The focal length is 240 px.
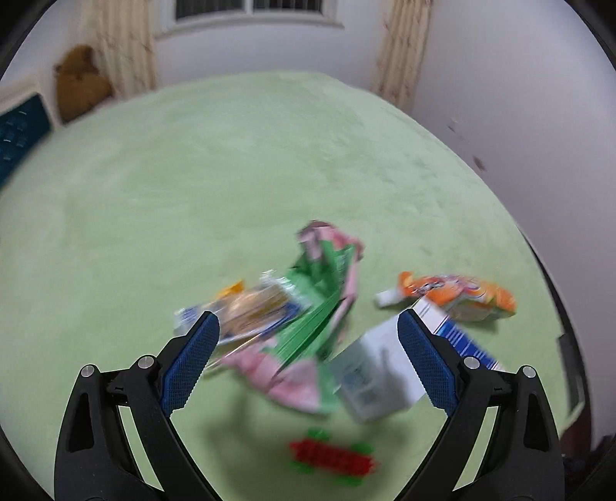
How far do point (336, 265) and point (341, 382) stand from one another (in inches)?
3.69

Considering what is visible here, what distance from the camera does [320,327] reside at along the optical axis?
0.546 ft

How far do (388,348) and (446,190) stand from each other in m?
0.368

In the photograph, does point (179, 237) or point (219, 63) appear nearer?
point (179, 237)

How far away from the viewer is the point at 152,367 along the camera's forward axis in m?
0.062

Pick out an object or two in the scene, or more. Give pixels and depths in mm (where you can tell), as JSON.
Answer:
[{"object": "red-green wrapper", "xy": [331, 459]}, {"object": "green blanket", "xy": [231, 174], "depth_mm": 358}]

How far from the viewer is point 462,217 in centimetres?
34.0

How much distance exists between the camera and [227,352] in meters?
0.181

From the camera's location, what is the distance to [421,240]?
296 mm

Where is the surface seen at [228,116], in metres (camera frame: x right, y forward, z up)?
(-0.220, 0.538, 0.359)

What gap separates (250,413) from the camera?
159mm

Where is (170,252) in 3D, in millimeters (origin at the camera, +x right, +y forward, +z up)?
(-169, 251, -3)

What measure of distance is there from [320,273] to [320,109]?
57.9 centimetres

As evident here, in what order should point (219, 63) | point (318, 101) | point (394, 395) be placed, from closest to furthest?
point (394, 395) < point (318, 101) < point (219, 63)

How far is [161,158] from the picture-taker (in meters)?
0.395

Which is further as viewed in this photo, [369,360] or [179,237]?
[179,237]

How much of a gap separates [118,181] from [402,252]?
52.6 cm

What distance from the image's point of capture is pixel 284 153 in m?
0.408
